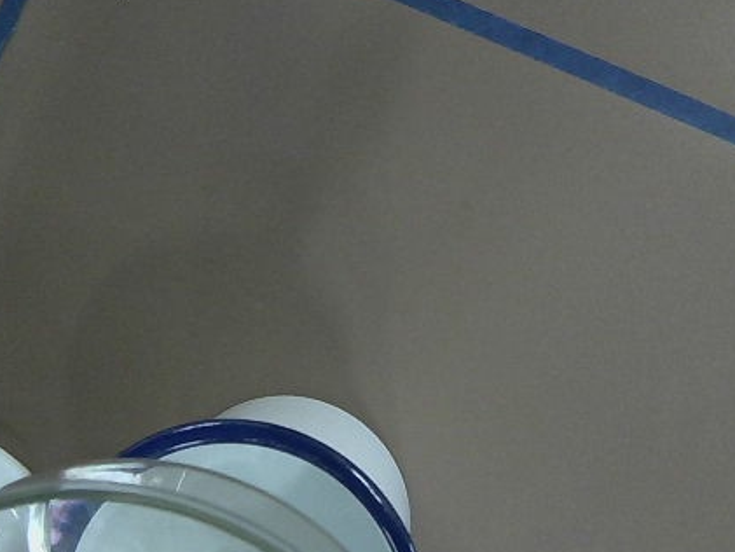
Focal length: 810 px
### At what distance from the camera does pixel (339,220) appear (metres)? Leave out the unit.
0.322

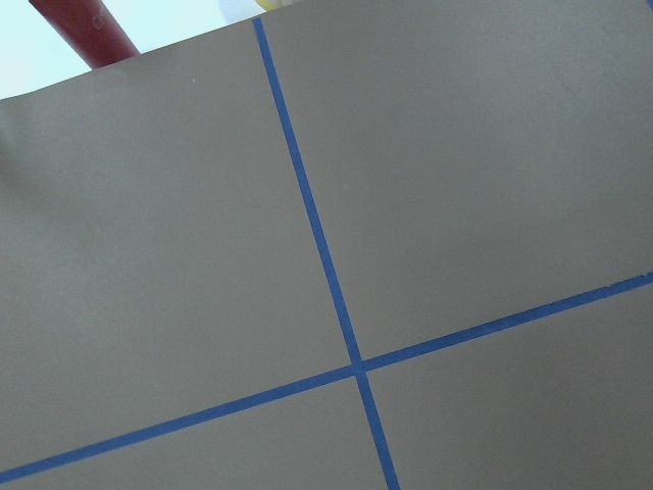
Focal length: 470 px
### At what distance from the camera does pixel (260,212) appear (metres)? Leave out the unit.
0.470

